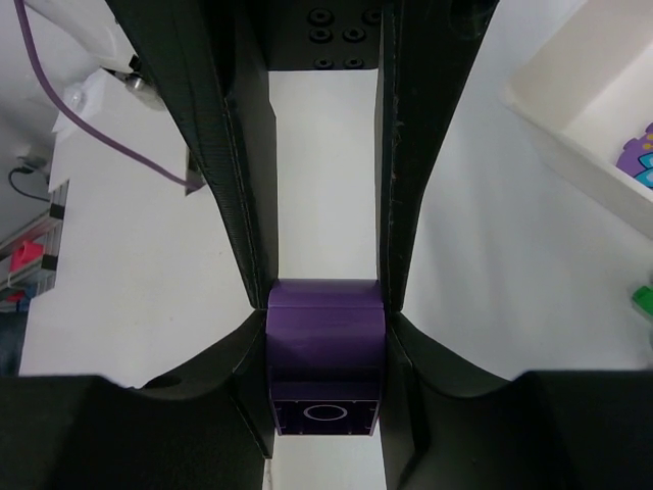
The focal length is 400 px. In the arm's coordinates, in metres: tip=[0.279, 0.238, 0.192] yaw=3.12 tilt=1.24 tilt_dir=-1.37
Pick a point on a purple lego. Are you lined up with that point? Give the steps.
Purple lego: at (324, 331)
Going straight down, the gripper lands at: (326, 308)
Gap right in the image ≈ 0.021 m
Gap up in the image ≈ -0.013 m
Image right, in the arm's axes = (cos(yaw), sin(yaw)) = (cos(3.12), sin(3.12)) = (-1.000, 0.022)
Image up, in the arm's axes = (-sin(yaw), cos(yaw)) = (-0.022, -1.000)
Move = gap right × image right + gap up × image up = 0.021 × (-1.000, 0.022) + (-0.013) × (-0.022, -1.000) = (-0.021, 0.013) m
Goal = tip + move = (0.279, 0.238) + (-0.021, 0.013) = (0.258, 0.251) m
Length of the move = √((-0.021)² + 0.013²) = 0.025 m
Lined up (within 0.02 m)? 0.025 ≥ 0.02, so no
